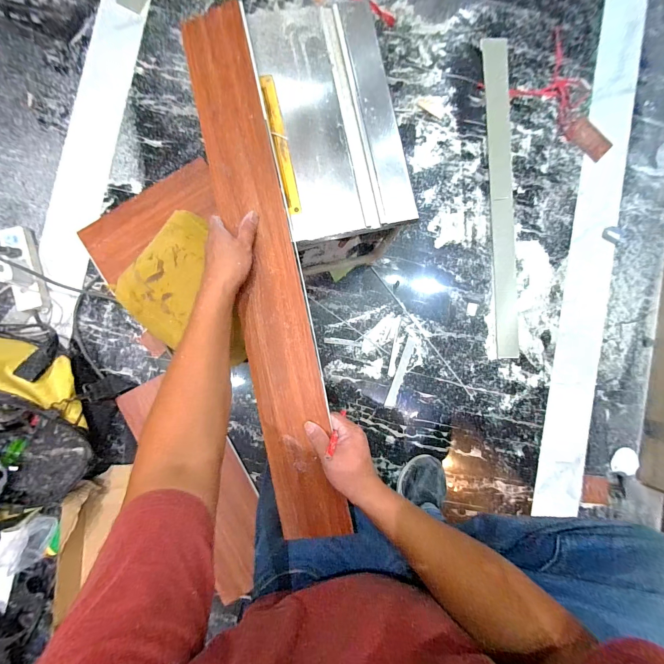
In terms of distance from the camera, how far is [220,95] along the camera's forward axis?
518mm

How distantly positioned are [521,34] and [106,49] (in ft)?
3.77

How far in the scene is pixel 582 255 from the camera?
889 millimetres

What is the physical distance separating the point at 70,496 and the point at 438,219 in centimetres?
109.9

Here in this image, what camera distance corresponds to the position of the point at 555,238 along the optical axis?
33.97 inches

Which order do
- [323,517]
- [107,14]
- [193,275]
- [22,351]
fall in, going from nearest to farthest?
[323,517] → [193,275] → [22,351] → [107,14]

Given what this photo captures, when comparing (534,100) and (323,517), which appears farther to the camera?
(534,100)

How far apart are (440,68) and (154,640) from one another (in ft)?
4.02

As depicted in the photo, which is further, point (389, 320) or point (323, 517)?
point (389, 320)

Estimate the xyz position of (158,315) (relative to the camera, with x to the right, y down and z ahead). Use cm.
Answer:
(-30.0, -2.9, 54.0)

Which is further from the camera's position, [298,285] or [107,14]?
[107,14]

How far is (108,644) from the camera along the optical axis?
0.612 ft

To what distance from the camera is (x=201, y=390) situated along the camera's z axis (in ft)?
1.24

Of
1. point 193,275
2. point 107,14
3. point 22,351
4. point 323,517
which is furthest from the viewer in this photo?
point 107,14

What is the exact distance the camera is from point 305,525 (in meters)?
0.47

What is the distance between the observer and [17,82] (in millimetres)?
801

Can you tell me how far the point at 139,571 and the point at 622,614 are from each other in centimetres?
52.3

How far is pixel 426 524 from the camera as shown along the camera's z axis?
396 mm

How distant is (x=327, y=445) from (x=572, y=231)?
90.5 centimetres

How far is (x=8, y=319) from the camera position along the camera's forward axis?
76.3 cm

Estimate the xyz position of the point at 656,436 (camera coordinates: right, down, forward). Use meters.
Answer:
(0.824, 0.265, 0.812)

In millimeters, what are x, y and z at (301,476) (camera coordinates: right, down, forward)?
(-46, 220, 477)

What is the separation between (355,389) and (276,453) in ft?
1.13
